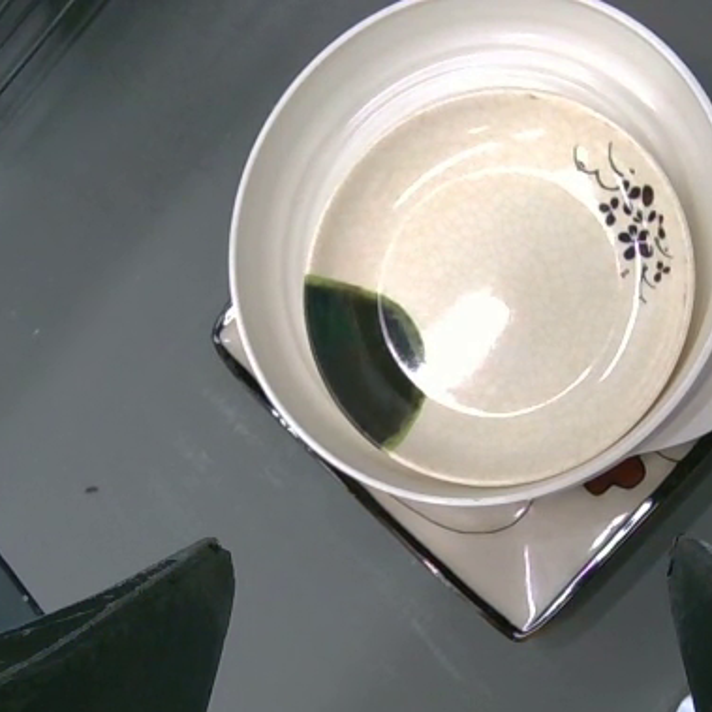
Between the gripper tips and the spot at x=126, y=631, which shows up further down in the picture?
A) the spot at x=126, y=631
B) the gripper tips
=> A) the spot at x=126, y=631
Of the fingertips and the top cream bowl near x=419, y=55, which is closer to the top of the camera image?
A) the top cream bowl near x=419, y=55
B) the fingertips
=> A) the top cream bowl near x=419, y=55
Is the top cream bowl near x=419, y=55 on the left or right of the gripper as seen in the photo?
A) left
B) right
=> A) left
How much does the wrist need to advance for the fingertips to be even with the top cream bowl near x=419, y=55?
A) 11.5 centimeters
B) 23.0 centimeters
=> B) 23.0 centimeters
